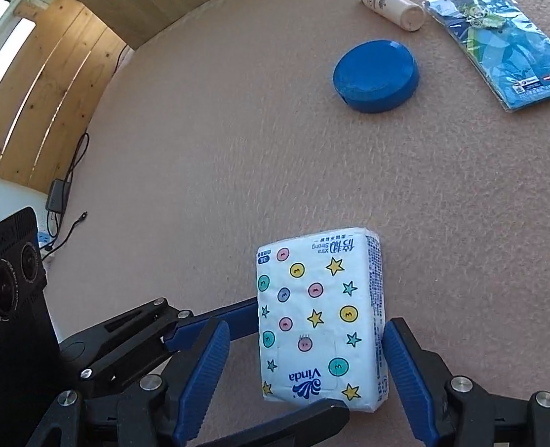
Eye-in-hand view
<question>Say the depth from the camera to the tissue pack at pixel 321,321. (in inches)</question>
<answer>4.5 in.</answer>
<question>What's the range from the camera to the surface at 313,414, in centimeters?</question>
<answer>8.3 cm.</answer>
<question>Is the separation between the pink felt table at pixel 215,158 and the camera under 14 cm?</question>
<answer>No.</answer>
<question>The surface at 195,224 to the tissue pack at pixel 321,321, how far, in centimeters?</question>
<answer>13.8 cm.</answer>
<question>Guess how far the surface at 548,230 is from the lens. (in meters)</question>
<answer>0.089 m.</answer>
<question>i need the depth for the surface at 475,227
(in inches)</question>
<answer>4.3 in.</answer>
